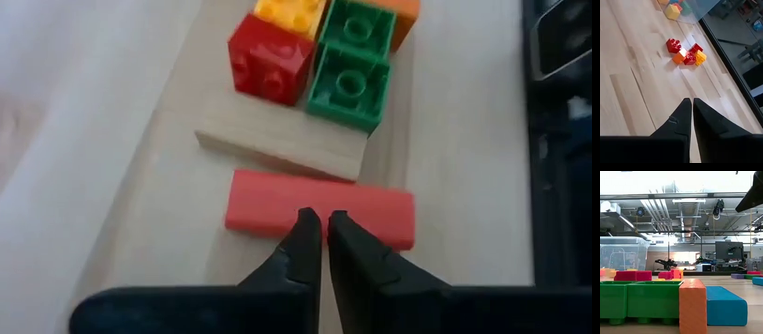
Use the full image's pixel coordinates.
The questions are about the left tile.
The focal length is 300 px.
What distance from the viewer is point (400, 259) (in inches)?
2.69

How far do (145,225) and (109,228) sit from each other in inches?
0.57

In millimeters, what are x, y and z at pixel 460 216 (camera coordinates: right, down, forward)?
(77, 24, 141)

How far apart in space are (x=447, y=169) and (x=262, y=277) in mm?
122

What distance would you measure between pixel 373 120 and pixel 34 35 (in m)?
0.169

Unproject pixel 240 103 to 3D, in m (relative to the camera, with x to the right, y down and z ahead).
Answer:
(-0.025, -0.028, 0.135)

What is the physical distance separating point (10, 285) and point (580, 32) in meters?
0.266

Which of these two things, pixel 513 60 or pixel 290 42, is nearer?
pixel 290 42

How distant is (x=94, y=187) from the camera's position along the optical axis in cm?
12.9

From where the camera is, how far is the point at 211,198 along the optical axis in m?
0.132

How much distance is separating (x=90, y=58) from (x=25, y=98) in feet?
0.109

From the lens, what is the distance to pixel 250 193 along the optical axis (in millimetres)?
121

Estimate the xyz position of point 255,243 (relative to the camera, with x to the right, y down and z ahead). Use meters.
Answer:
(-0.017, 0.033, 0.128)

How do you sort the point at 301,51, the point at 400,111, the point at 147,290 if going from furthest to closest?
1. the point at 400,111
2. the point at 301,51
3. the point at 147,290

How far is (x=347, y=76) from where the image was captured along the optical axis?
135 mm

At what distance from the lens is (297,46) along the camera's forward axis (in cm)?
12.5

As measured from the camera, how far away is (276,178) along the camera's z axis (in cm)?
12.3

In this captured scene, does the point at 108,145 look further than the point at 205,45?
No

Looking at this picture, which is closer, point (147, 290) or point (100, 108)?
point (147, 290)

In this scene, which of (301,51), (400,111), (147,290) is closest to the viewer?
(147,290)

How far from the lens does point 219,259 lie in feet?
0.409

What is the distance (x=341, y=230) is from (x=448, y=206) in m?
0.083

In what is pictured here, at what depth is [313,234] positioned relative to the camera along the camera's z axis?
3.26 inches
